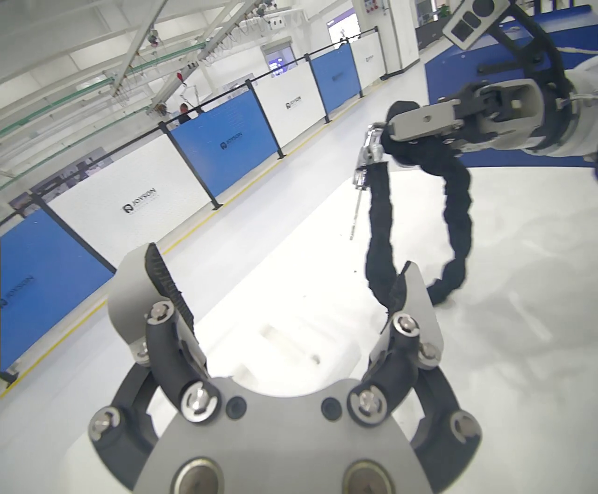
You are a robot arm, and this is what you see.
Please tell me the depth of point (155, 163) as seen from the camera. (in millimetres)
2487mm
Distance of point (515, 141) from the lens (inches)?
7.1in
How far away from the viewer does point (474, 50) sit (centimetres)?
50.3cm
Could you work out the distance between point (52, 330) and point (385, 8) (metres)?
7.673m
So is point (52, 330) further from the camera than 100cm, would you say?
Yes
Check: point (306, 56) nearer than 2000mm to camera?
No
